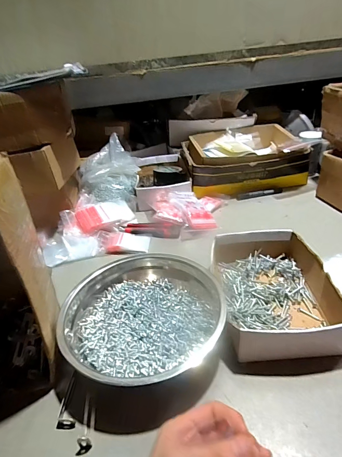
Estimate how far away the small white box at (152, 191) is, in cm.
94.2
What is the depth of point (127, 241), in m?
0.720
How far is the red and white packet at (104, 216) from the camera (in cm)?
79.6
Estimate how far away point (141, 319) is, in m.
0.457
